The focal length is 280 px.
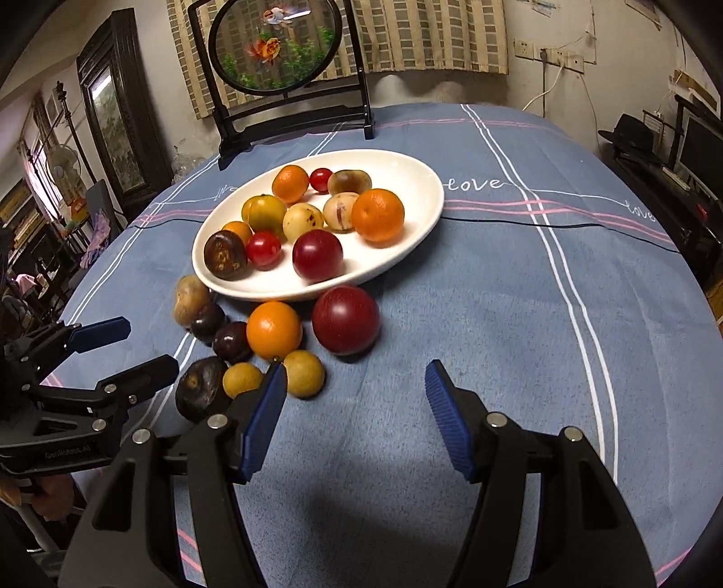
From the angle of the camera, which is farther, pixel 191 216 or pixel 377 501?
pixel 191 216

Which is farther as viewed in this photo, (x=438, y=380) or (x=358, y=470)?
(x=358, y=470)

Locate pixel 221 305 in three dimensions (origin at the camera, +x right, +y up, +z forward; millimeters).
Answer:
(-121, -9, 227)

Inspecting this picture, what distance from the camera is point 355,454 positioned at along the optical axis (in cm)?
13.1

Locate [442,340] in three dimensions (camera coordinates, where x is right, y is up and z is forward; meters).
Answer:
(0.054, -0.028, 0.169)

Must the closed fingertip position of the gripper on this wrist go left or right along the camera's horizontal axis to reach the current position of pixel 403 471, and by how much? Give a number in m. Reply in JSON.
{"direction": "right", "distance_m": 0.022}

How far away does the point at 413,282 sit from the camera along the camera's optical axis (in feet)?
0.672

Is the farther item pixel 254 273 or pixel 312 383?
pixel 254 273

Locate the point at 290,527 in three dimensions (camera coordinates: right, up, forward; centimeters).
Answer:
(-3.5, -12.0, 10.4)

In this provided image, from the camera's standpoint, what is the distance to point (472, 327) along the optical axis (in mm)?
170

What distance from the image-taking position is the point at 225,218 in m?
0.299

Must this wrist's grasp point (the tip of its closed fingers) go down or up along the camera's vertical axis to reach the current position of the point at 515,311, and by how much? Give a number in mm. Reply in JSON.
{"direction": "up", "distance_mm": 25}

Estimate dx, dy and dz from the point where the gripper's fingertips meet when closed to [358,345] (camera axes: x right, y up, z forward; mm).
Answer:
(-1, 8, 29)

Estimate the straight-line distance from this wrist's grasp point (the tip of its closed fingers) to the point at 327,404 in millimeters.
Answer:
41

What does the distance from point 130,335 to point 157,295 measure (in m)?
0.058

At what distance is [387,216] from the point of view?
0.210m

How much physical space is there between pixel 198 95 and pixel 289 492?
62.31 inches

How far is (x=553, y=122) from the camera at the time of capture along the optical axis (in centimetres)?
79.8

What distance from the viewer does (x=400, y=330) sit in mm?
179

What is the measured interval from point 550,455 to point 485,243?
194mm

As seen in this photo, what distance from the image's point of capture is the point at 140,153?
106.3 cm

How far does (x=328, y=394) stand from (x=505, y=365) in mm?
109

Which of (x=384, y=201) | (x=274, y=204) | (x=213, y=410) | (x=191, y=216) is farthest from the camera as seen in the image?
(x=191, y=216)

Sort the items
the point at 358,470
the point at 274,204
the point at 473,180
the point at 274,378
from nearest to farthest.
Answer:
the point at 274,378 < the point at 358,470 < the point at 274,204 < the point at 473,180

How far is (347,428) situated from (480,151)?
0.399 m

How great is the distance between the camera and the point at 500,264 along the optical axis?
20.2cm

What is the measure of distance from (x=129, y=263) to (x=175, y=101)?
1406 millimetres
